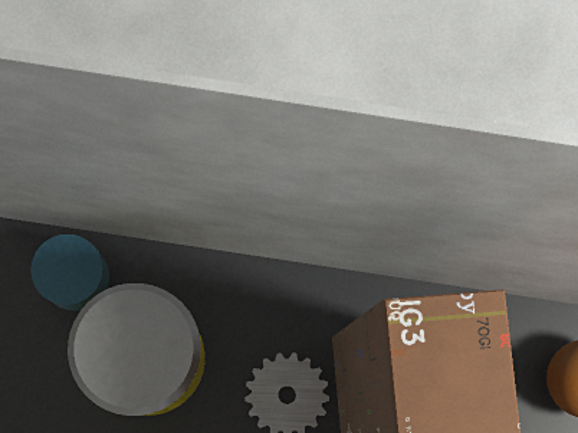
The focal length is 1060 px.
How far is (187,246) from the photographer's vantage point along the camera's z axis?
0.702m

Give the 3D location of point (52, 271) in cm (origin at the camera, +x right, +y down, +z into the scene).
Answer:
(-14.8, 3.4, 65.6)

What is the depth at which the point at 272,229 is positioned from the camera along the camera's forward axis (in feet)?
1.960

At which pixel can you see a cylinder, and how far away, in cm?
[69,271], 65.7 cm

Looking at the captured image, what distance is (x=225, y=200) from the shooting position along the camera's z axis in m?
0.537

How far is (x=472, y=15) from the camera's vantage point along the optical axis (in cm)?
36.7

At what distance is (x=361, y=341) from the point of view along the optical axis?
547 mm

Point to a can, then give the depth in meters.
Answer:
[135,350], 0.578 meters

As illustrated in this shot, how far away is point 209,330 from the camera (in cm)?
69.2

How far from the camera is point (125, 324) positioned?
22.87 inches

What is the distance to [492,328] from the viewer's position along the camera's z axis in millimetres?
463

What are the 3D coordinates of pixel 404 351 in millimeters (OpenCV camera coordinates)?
(50, 59, 459)
